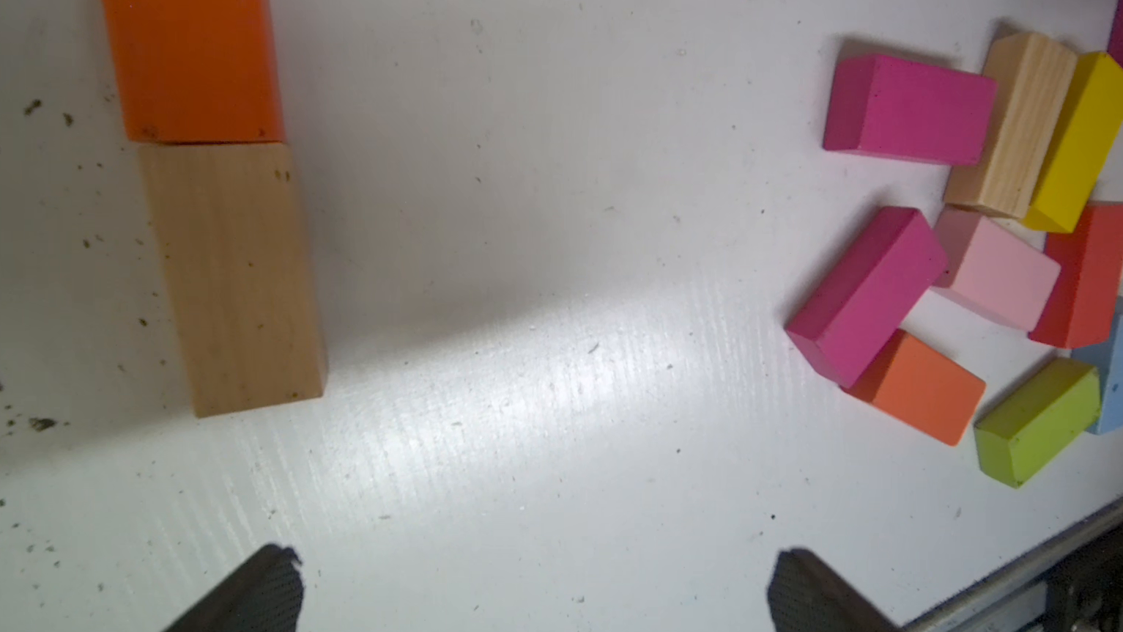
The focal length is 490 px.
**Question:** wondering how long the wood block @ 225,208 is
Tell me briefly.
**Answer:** Roughly 5.8 cm.

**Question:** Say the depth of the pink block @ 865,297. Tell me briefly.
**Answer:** Its depth is about 17.4 cm.

